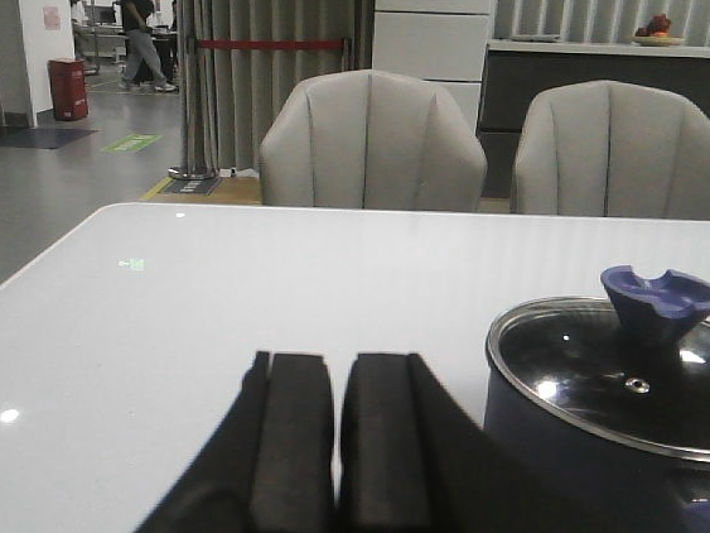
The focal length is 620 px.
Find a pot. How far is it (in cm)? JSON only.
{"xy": [624, 455], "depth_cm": 28.8}
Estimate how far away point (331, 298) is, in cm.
63.3
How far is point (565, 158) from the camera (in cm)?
133.5
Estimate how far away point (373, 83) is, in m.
1.385
